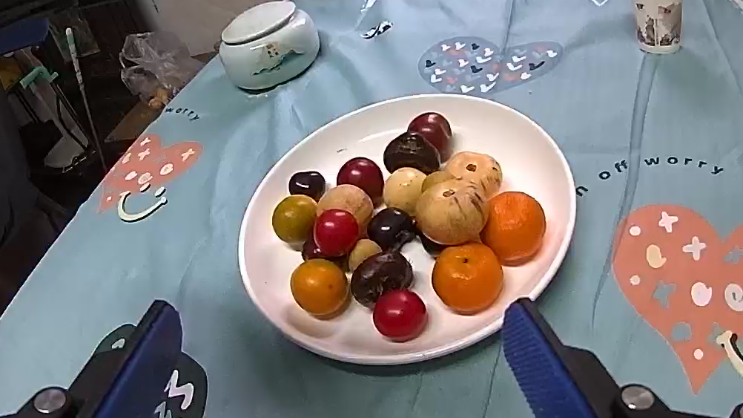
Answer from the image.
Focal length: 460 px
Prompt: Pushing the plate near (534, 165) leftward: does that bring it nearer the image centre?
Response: yes

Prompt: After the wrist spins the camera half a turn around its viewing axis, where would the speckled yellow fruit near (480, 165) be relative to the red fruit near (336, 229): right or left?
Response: left

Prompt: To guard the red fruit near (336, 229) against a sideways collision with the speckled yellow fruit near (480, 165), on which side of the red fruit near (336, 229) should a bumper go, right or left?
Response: right

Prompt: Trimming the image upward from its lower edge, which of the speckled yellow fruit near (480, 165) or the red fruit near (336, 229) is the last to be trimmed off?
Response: the speckled yellow fruit

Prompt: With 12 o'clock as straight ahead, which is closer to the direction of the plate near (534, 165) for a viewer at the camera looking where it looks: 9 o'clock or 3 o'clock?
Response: 3 o'clock

